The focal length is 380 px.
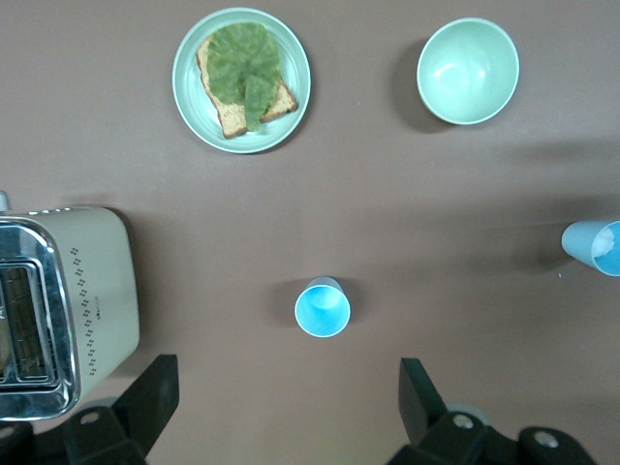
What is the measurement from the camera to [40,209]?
1.949 feet

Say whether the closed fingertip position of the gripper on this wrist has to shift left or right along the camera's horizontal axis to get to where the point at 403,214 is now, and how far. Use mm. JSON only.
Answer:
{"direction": "right", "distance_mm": 150}

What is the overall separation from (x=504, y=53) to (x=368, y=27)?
7.48 inches

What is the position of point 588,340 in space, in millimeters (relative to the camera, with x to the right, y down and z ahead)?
(450, 170, 608)

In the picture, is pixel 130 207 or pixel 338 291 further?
pixel 130 207

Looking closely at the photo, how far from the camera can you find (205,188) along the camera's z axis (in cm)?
58.3

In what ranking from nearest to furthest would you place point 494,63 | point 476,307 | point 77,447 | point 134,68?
1. point 77,447
2. point 494,63
3. point 134,68
4. point 476,307

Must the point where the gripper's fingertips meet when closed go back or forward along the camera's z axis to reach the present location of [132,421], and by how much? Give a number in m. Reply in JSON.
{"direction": "back", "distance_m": 0.050}

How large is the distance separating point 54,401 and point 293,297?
33.9cm

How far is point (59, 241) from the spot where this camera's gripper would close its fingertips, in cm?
39.9

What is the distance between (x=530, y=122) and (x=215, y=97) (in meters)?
0.464

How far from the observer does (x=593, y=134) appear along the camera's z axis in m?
0.557

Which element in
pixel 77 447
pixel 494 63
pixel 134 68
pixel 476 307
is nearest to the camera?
pixel 77 447

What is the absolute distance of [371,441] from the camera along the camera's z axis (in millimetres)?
647

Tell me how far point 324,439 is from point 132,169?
0.551 metres

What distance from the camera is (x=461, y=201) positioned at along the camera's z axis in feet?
1.893

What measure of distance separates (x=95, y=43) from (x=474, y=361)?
773 millimetres

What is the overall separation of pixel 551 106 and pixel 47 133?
0.764m

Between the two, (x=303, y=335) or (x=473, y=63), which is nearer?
(x=473, y=63)

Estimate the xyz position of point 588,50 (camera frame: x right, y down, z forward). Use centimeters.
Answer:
(39.8, -26.8, 53.8)

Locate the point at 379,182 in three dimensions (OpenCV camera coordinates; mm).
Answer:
(101, -83, 575)

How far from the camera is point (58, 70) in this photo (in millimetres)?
559

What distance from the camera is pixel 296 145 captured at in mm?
570

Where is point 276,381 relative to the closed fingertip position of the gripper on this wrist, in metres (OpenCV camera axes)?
(-0.051, 0.182, 0.468)

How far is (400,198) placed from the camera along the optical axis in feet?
1.897

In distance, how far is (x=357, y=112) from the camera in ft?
1.835

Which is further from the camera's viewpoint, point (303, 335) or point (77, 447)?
point (303, 335)
